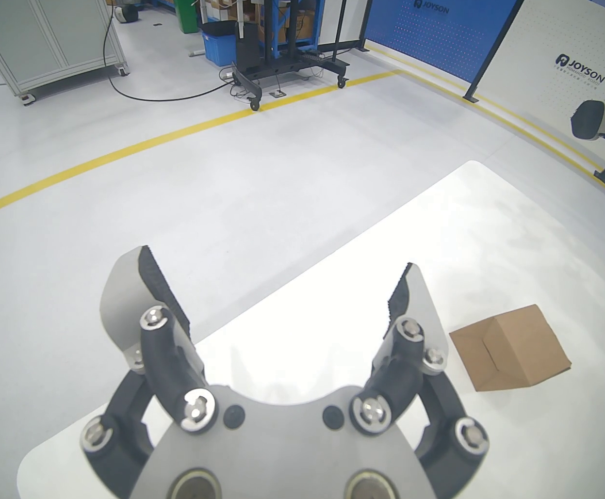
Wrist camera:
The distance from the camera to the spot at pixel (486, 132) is 83 inches.
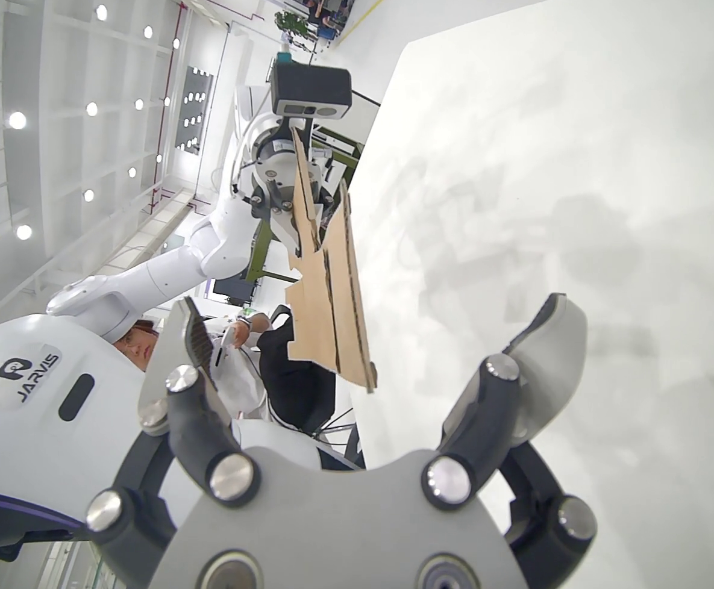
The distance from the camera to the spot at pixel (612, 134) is 8 inches.
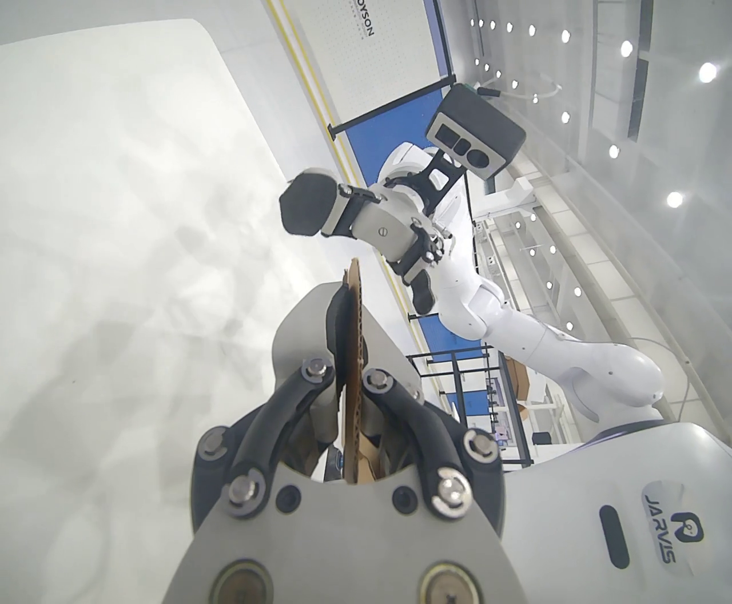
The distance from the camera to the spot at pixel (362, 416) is 3 inches.
